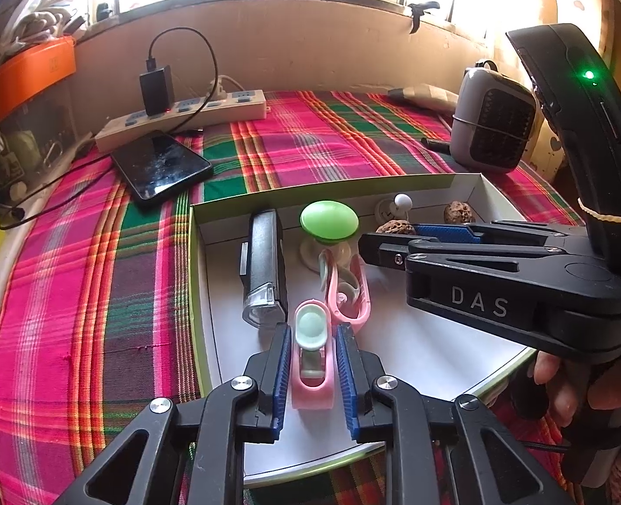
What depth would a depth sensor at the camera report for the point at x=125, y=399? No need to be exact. About 4 in
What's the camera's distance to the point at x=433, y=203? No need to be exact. About 9 in
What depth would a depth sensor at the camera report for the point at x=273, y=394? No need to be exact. About 3 in
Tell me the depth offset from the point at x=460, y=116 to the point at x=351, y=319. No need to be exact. About -5 in
